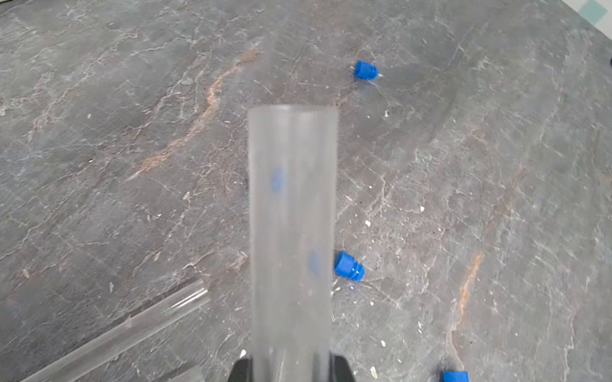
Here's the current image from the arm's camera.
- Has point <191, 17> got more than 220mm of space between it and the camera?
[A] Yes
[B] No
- A
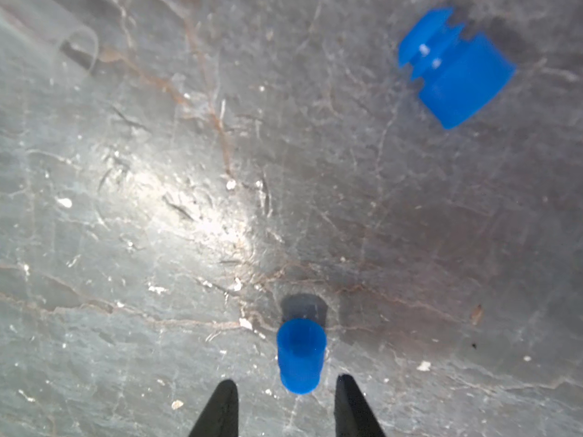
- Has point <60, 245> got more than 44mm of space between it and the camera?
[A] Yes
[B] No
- A
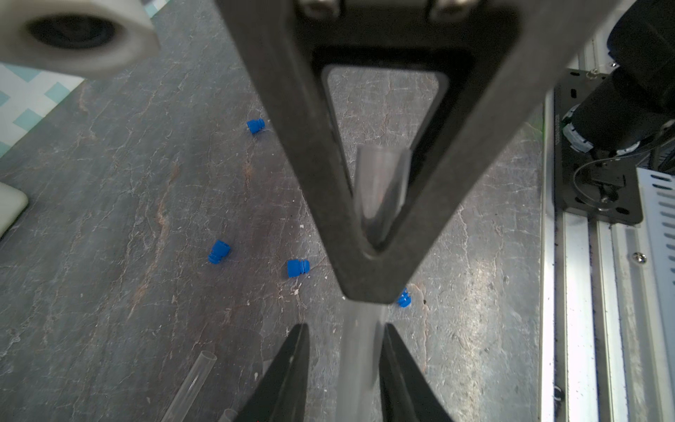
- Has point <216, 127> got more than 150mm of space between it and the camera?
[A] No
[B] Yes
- B
